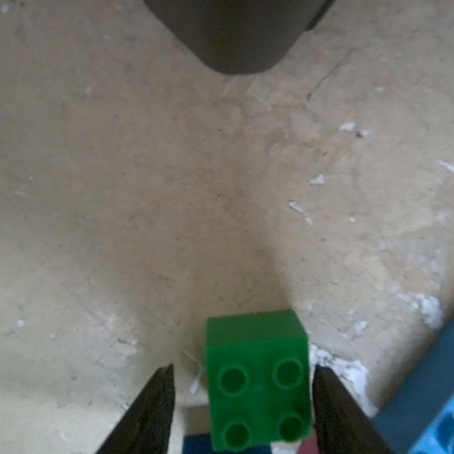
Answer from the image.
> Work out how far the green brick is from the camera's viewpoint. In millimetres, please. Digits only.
90
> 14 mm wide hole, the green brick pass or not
No
